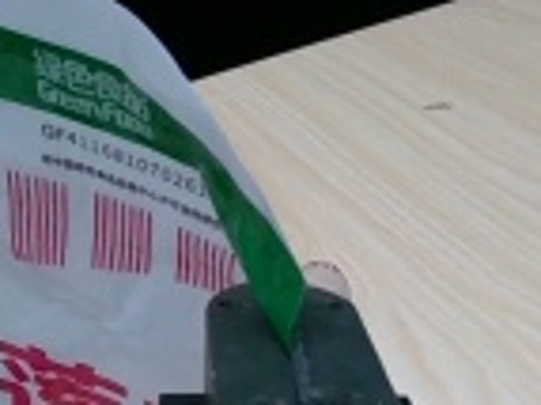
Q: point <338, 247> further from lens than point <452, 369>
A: Yes
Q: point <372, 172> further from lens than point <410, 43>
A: No
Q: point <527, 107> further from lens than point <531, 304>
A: Yes
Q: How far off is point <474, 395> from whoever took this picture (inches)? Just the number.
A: 11.5
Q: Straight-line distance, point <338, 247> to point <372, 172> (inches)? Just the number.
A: 2.5
